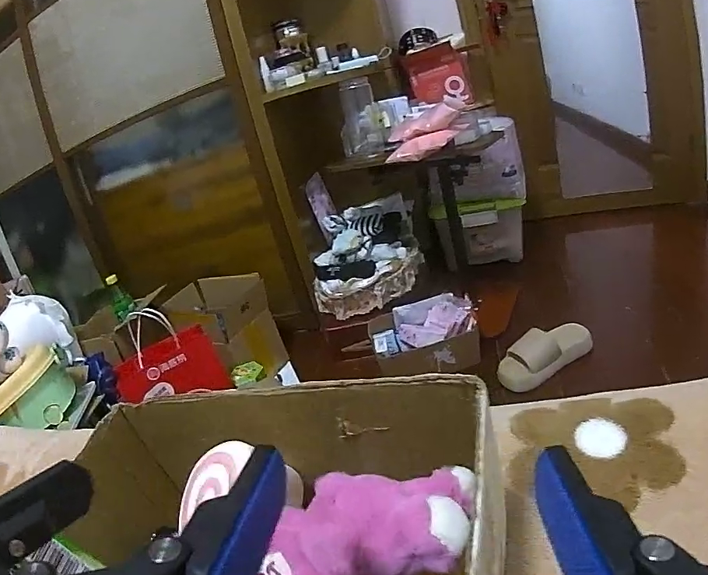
**For this image, determine the depth of the small carton at (429,336). Measure in centimetres. Tell me briefly.**
Around 107.5 centimeters.

**How much distance separates the camera from the beige slipper, in centimetres? Tell me briefly.**
Maybe 95.7 centimeters.

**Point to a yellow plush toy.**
I can't find the yellow plush toy in this picture.

**Who's closer to the camera, the spot at (34,536) or the spot at (527,120)? Tell me briefly.**
The spot at (34,536), it seems.

**Depth estimate for the spot at (642,125), please. Measure in centimetres. Tell me briefly.**
Approximately 156.2 centimeters.

**Camera-to-red paper bag at (172,367) range, in centimetres? Tell me briefly.**
Somewhere near 95.5 centimeters.

